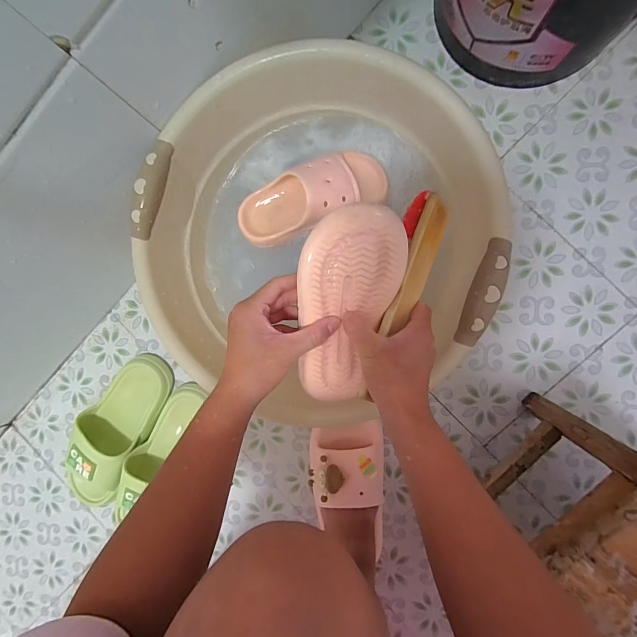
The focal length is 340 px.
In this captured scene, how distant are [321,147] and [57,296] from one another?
1.433 ft

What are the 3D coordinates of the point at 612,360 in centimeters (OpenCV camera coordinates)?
(44.1, 6.3, 51.5)

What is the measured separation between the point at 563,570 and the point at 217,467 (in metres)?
0.312

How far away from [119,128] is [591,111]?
2.100ft

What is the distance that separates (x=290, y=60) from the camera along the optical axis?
39.1 centimetres

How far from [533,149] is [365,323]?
0.448 meters

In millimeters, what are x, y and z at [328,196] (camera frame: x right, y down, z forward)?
(12, -144, 405)

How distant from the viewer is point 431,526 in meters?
0.253

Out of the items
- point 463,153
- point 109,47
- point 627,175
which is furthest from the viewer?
point 627,175

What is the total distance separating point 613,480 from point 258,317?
36.4cm

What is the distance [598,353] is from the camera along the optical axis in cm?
51.8

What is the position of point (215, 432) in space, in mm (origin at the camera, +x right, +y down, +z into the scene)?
(-85, 94, 284)

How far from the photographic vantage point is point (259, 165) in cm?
48.0

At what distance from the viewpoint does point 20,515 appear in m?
0.675

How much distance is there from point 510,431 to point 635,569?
253 millimetres

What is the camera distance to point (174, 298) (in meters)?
0.441

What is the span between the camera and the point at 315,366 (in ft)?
1.103

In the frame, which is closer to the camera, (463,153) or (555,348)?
(463,153)

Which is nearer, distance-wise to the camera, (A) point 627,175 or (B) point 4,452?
(A) point 627,175

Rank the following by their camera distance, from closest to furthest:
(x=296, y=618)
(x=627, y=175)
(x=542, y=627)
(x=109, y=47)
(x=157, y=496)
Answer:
(x=296, y=618) → (x=542, y=627) → (x=157, y=496) → (x=109, y=47) → (x=627, y=175)

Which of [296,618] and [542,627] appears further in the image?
[542,627]

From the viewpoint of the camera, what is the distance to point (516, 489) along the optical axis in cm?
54.5

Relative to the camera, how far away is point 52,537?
66.8 cm
